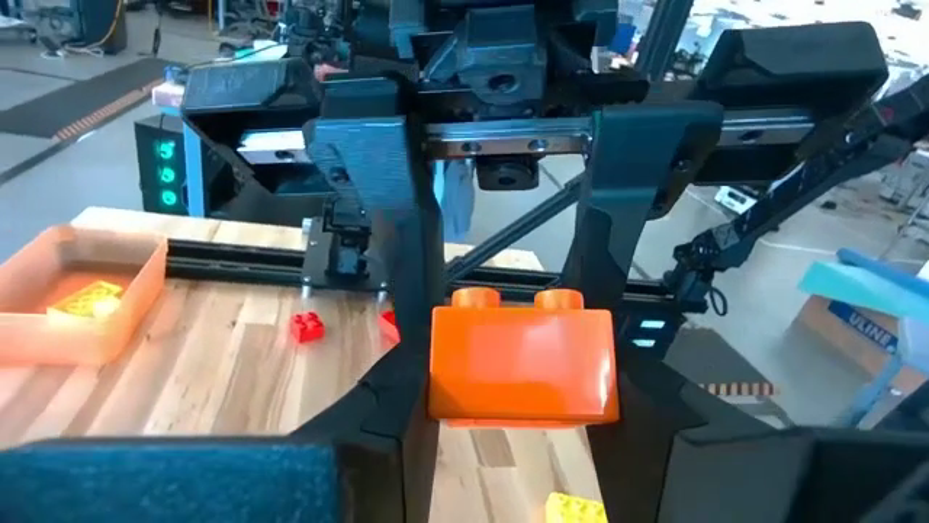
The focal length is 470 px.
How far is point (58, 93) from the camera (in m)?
3.481
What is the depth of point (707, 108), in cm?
13.3
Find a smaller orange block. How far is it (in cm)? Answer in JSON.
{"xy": [524, 361], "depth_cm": 8.6}
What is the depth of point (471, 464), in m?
0.472
